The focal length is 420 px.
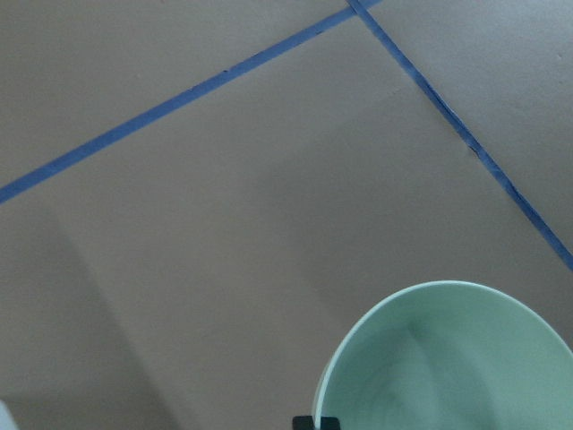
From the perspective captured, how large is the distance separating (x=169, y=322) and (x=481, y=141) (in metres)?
0.29

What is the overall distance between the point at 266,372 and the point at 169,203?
0.444 ft

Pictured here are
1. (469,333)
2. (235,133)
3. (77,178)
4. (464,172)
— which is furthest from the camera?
(464,172)

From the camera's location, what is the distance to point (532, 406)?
0.648 feet

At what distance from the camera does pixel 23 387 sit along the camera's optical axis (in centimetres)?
25.6

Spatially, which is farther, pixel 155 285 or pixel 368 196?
pixel 368 196

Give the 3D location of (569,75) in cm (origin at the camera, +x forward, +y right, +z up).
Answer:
(39.2, 26.8, 13.4)

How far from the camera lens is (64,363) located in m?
0.26

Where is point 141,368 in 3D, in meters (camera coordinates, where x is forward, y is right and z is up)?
(0.268, -0.094, -0.097)

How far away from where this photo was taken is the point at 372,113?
34.7 centimetres

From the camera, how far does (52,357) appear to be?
262 millimetres

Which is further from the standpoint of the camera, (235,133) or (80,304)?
(235,133)

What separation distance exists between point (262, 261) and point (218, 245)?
0.112ft

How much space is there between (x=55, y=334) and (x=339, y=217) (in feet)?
0.69

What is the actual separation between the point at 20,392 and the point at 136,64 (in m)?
0.24

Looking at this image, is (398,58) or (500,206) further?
(398,58)

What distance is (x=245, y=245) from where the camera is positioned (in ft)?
0.99

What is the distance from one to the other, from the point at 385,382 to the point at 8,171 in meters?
0.28

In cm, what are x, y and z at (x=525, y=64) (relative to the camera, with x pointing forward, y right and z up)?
(38.7, 22.3, 14.3)

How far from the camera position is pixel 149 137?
1.020 feet

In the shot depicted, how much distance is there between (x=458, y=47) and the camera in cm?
38.0

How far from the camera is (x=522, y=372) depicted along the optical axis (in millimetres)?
200

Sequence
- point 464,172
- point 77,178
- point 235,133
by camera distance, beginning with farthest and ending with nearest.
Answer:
point 464,172 → point 235,133 → point 77,178
